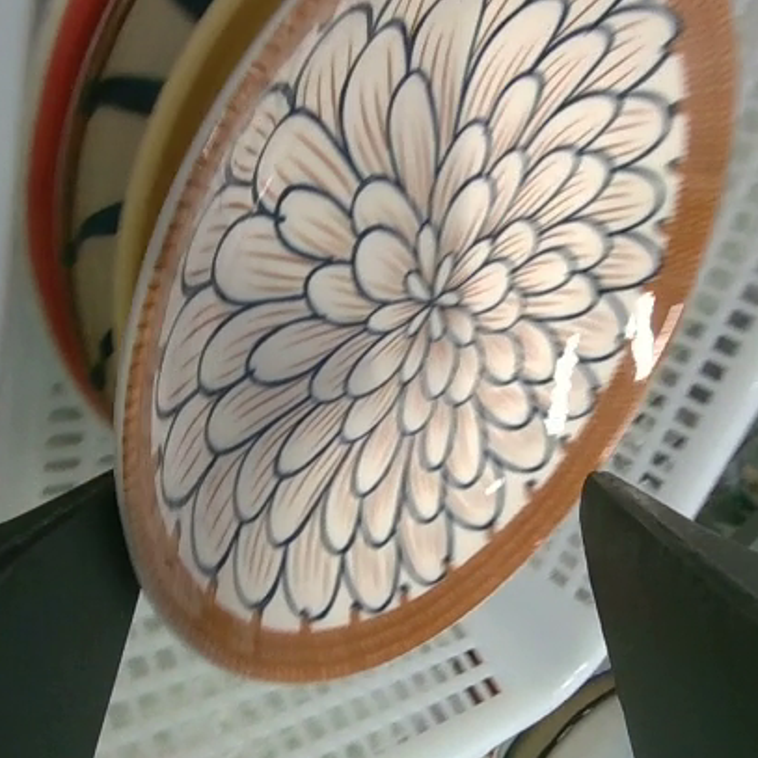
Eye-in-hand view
Direction to move the gripper sideways, toward the tan plate at (183, 140): left.
For horizontal centring in the image, the dark-striped plate at (112, 164) has to move to the right.
